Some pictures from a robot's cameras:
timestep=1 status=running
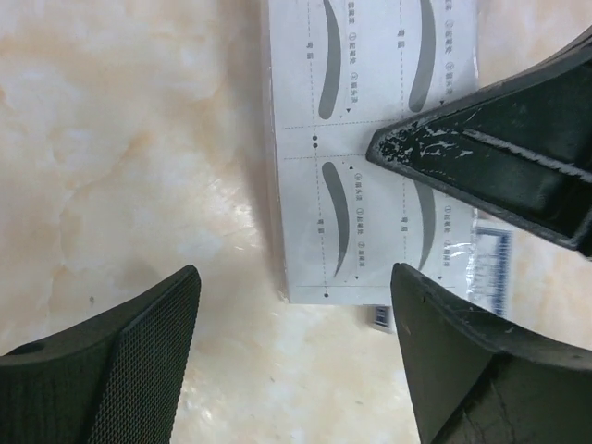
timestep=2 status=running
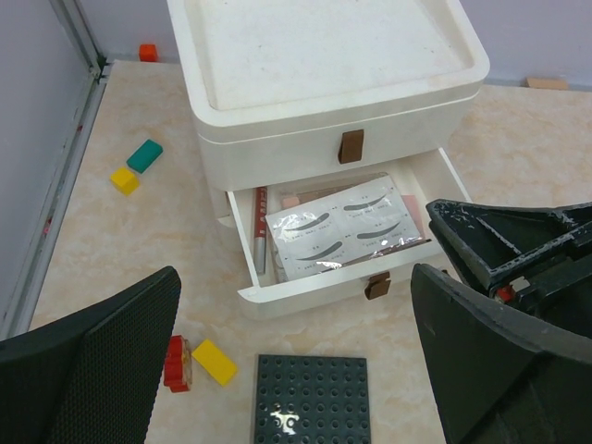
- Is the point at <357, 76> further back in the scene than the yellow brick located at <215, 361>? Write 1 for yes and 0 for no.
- 0
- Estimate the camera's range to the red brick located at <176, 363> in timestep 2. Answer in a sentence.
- From the lens, the red brick located at <176, 363> in timestep 2 is about 40.0 cm away.
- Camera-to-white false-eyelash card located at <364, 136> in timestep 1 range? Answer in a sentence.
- From where the picture was taken, the white false-eyelash card located at <364, 136> in timestep 1 is about 16.5 cm away.
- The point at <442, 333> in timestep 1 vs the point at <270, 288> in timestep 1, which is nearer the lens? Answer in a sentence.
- Of the point at <442, 333> in timestep 1 and the point at <270, 288> in timestep 1, the lower depth value goes to the point at <442, 333> in timestep 1.
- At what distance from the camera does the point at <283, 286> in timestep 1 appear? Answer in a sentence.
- The picture puts the point at <283, 286> in timestep 1 at a depth of 19.5 cm.
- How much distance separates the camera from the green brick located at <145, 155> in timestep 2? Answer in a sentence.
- Measured from the camera, the green brick located at <145, 155> in timestep 2 is 57.8 cm away.
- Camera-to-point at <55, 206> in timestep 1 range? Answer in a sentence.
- The point at <55, 206> in timestep 1 lies at roughly 15.7 cm from the camera.
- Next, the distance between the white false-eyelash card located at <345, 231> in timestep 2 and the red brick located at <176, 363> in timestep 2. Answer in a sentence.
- The estimated distance from the red brick located at <176, 363> in timestep 2 to the white false-eyelash card located at <345, 231> in timestep 2 is 22.2 cm.
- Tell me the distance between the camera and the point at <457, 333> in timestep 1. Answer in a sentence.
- The estimated depth of the point at <457, 333> in timestep 1 from the camera is 8.9 cm.
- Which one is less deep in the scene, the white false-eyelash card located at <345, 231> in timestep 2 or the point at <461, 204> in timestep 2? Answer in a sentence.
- Out of the white false-eyelash card located at <345, 231> in timestep 2 and the point at <461, 204> in timestep 2, closest to the camera is the point at <461, 204> in timestep 2.
